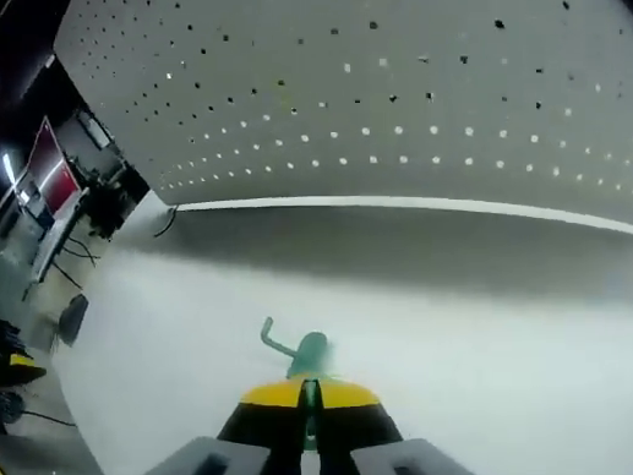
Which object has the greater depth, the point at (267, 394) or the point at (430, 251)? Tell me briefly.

Farther: the point at (430, 251)

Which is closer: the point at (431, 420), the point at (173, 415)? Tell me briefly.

The point at (431, 420) is in front.

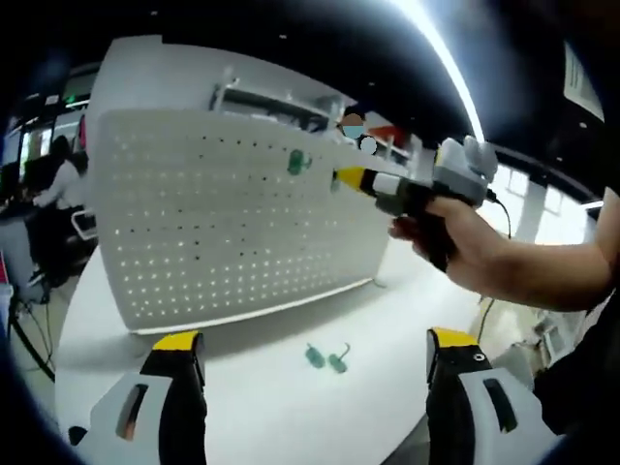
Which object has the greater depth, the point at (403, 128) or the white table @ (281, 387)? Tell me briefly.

Farther: the point at (403, 128)

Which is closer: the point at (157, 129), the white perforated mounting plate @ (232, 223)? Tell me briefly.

The point at (157, 129) is in front.

